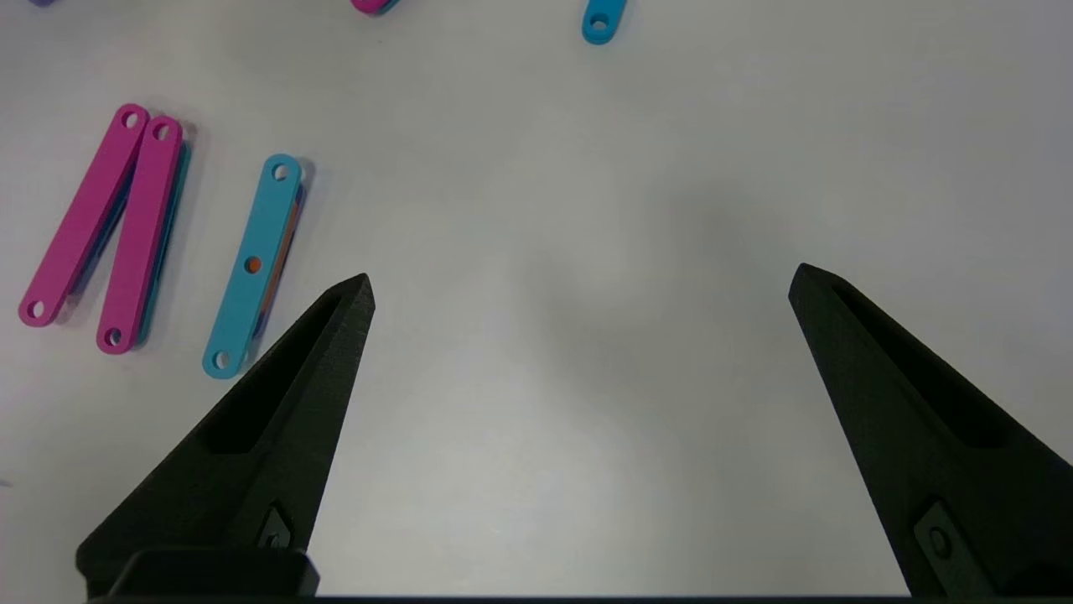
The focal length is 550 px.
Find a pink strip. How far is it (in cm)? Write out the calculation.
Position in the image: (61, 267)
Edge pixels: (32, 326), (141, 107)
Size in the image = √((141 − 32)² + (326 − 107)²) = 245 px
True size ≈ 12.8 cm
Distance from the camera = focal length × true size ÷ size in the image = 550 × 12.8 ÷ 245 = 28.7 cm
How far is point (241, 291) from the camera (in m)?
0.275
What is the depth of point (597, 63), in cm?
28.7
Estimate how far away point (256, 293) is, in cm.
27.4
